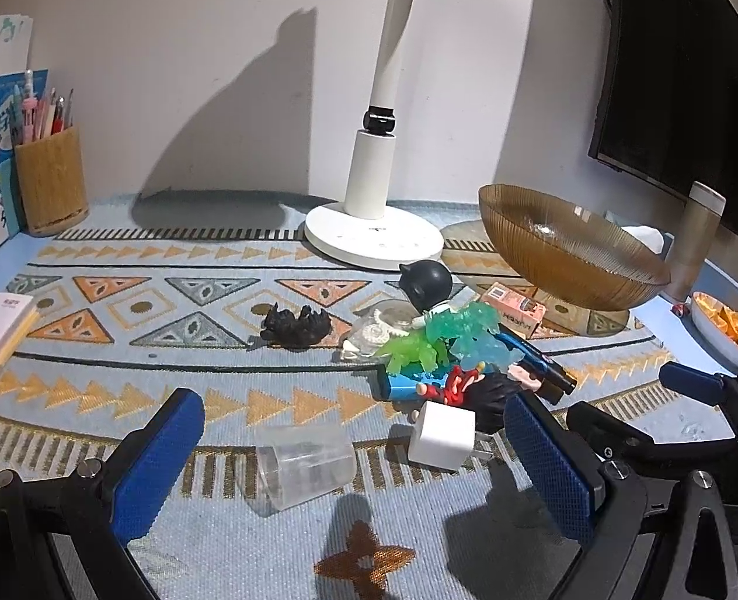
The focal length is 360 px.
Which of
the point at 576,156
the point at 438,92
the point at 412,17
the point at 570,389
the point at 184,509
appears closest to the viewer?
the point at 184,509

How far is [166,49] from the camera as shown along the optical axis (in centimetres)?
30.6

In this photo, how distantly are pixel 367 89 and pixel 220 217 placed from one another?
0.243 meters

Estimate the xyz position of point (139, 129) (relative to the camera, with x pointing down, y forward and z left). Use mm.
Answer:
(-218, 354, 293)

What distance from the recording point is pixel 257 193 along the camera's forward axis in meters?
0.444

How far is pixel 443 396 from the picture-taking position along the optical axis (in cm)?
19.8

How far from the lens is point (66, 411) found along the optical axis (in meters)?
0.146

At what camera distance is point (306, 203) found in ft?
1.515

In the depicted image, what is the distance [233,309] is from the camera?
25.9cm

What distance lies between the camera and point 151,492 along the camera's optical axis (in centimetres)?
7.1

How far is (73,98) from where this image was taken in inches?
11.63

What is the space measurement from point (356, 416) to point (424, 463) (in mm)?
48

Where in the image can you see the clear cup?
(305,468)

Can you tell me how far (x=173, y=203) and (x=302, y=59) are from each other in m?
0.244

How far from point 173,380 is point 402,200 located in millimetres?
395

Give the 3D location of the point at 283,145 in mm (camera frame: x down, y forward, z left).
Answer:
(-196, 418, 108)

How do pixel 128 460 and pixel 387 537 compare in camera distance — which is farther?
pixel 387 537

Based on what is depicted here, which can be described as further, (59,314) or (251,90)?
(251,90)
